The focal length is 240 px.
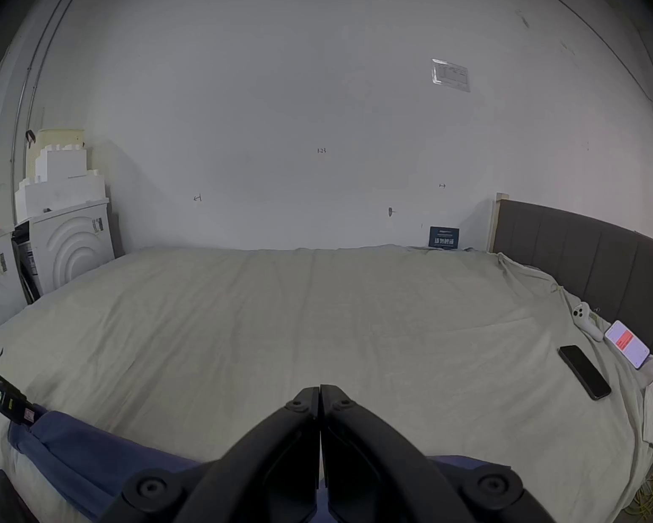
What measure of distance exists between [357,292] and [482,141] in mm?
1115

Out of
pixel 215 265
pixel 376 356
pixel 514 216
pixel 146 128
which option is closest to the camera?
pixel 376 356

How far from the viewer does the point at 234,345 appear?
0.40 metres

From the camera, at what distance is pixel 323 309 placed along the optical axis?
532mm

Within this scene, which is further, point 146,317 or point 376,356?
point 146,317

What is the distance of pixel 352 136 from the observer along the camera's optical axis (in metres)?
1.03

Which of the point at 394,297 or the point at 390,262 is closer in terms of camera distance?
the point at 394,297

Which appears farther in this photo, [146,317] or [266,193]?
[266,193]

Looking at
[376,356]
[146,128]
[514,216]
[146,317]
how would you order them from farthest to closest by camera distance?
[146,128] → [514,216] → [146,317] → [376,356]

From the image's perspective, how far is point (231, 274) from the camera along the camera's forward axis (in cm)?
74.1

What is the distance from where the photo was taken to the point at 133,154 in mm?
1007

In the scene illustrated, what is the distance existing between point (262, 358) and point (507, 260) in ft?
3.24

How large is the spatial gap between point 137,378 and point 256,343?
0.743ft

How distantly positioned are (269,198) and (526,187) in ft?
4.80

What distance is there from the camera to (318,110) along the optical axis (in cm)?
99.4

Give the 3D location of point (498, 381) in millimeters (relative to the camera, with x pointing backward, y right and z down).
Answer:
(-299, 289, 193)

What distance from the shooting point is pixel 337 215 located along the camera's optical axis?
1.14m

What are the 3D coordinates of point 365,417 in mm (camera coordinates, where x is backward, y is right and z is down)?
(-71, 14, 54)

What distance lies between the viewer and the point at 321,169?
107.7cm

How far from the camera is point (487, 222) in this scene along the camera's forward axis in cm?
113.7

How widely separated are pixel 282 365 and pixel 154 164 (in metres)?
1.31

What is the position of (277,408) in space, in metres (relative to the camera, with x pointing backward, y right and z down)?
(-0.275, -0.066, 0.193)

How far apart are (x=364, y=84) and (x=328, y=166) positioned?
0.46 metres
